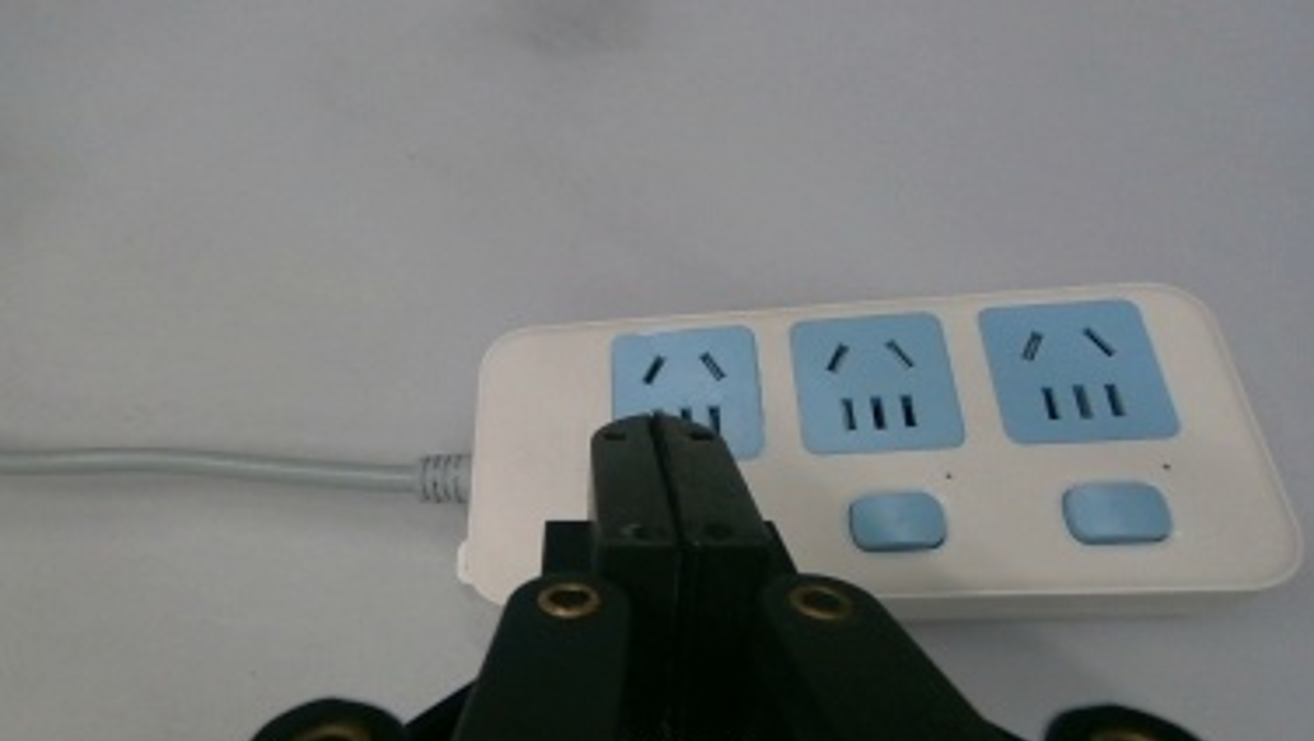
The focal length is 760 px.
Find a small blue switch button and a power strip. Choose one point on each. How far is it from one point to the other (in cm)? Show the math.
Small blue switch button: pixel (1116, 512), depth ≈ 14.6 cm
Power strip: pixel (997, 445), depth ≈ 15.7 cm
Difference across the image ≈ 2.1 cm
Depth difference = 15.7 - 14.6 = 1.1 cm
Distance = √(difference across the image² + depth difference²) = √(2.1² + 1.1²) = 2.4 cm
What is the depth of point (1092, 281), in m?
0.196
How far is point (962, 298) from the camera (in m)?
0.172
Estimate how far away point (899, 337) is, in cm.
17.0
